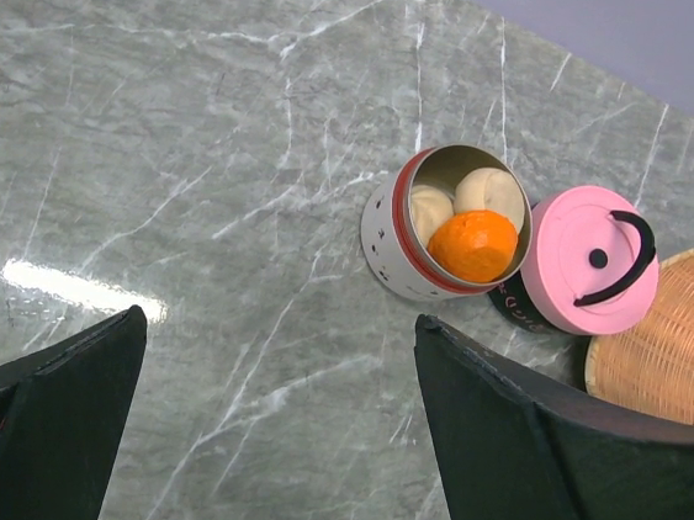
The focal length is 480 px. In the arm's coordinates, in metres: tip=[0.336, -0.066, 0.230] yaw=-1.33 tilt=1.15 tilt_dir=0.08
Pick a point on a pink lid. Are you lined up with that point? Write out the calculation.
Pink lid: at (591, 268)
Spot straight below the gripper: (190, 357)
Offset right in the image ≈ 0.302 m
Offset up in the image ≈ 0.075 m
Image right, in the arm's axes = (cos(yaw), sin(yaw)) = (cos(-1.33), sin(-1.33)) = (0.238, -0.971)
Image up, in the arm's axes = (-sin(yaw), cos(yaw)) = (0.971, 0.238)
Move = offset right * image right + offset up * image up = 0.302 * (0.238, -0.971) + 0.075 * (0.971, 0.238) = (0.145, -0.275) m
Goal = tip + move = (0.336, -0.066) + (0.145, -0.275) = (0.481, -0.341) m
Distance to move = sqrt(0.145^2 + (-0.275)^2) = 0.311 m
Lined up (within 0.02 m)? 0.311 >= 0.02, so no
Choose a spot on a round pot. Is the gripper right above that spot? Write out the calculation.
Round pot: at (402, 263)
Spot straight below the gripper: (190, 357)
Offset right in the image ≈ 0.142 m
Offset up in the image ≈ 0.069 m
Image right, in the arm's axes = (cos(yaw), sin(yaw)) = (cos(-1.33), sin(-1.33)) = (0.238, -0.971)
Image up, in the arm's axes = (-sin(yaw), cos(yaw)) = (0.971, 0.238)
Move = offset right * image right + offset up * image up = 0.142 * (0.238, -0.971) + 0.069 * (0.971, 0.238) = (0.101, -0.121) m
Goal = tip + move = (0.336, -0.066) + (0.101, -0.121) = (0.437, -0.187) m
Distance to move = sqrt(0.101^2 + (-0.121)^2) = 0.158 m
Lined up (within 0.02 m)? 0.158 >= 0.02, so no
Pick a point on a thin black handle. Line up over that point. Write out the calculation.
Thin black handle: at (646, 256)
Spot straight below the gripper: (190, 357)
Offset right in the image ≈ 0.307 m
Offset up in the image ≈ 0.074 m
Image right, in the arm's axes = (cos(yaw), sin(yaw)) = (cos(-1.33), sin(-1.33)) = (0.238, -0.971)
Image up, in the arm's axes = (-sin(yaw), cos(yaw)) = (0.971, 0.238)
Move = offset right * image right + offset up * image up = 0.307 * (0.238, -0.971) + 0.074 * (0.971, 0.238) = (0.145, -0.280) m
Goal = tip + move = (0.336, -0.066) + (0.145, -0.280) = (0.481, -0.346) m
Distance to move = sqrt(0.145^2 + (-0.280)^2) = 0.315 m
Lined up before the move (within 0.02 m)? 0.315 >= 0.02, so no
